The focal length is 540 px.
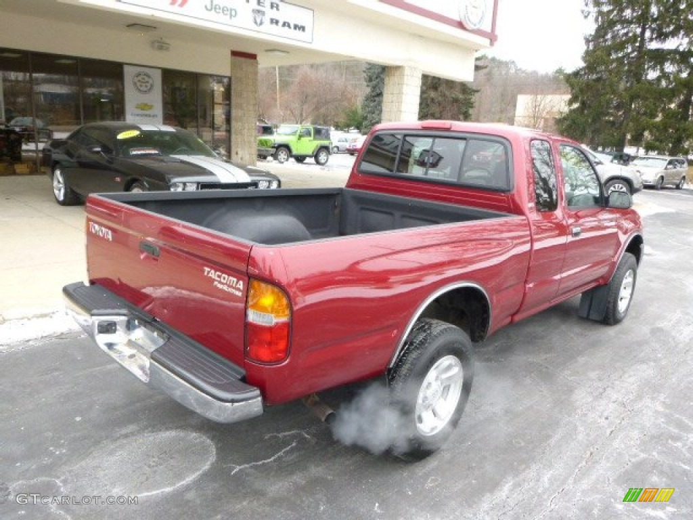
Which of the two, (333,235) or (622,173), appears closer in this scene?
(333,235)

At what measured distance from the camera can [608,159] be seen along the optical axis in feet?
76.4

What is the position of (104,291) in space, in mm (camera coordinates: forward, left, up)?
(3314, 1496, -195)

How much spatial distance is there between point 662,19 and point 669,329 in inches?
1293

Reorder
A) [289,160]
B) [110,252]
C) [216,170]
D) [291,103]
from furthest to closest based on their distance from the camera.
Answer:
[291,103] → [289,160] → [216,170] → [110,252]

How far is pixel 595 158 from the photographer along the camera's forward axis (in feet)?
55.8

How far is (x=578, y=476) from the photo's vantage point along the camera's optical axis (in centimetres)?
304

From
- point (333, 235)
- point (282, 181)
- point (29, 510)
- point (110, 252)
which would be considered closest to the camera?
point (29, 510)

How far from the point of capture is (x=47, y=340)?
446 centimetres

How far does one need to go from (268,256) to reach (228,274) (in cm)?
25

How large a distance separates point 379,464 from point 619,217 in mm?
3445

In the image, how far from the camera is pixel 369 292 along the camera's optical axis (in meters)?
2.50

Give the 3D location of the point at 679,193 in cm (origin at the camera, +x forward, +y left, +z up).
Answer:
(2412, -1500, 300)

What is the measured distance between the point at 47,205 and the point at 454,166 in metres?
8.41

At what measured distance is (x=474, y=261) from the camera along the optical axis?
3139 mm

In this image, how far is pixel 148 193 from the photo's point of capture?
11.3ft

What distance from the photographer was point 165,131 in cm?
938

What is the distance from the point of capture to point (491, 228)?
330 cm

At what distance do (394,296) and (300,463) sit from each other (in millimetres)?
1159

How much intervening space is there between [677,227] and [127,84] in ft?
48.4

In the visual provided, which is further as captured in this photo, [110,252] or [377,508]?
[110,252]

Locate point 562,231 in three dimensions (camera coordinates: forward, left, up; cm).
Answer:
(406, -164, 22)
